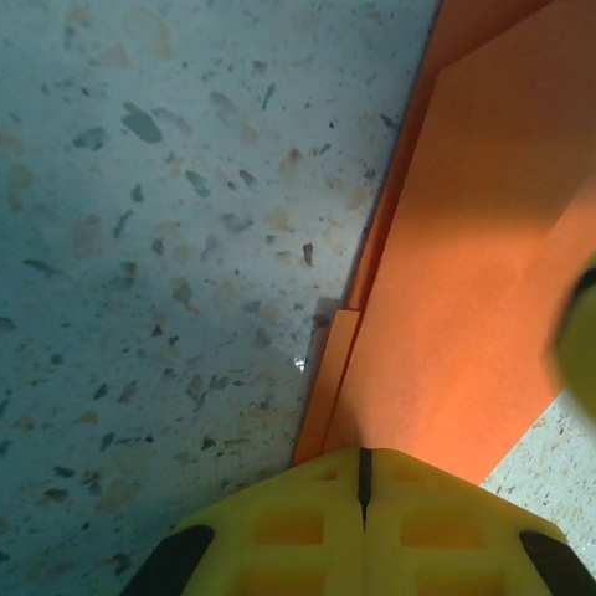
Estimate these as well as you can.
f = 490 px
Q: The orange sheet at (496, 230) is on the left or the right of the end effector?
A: right
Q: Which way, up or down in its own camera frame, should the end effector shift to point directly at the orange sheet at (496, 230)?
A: up
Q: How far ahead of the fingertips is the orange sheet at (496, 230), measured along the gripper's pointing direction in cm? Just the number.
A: 2.9
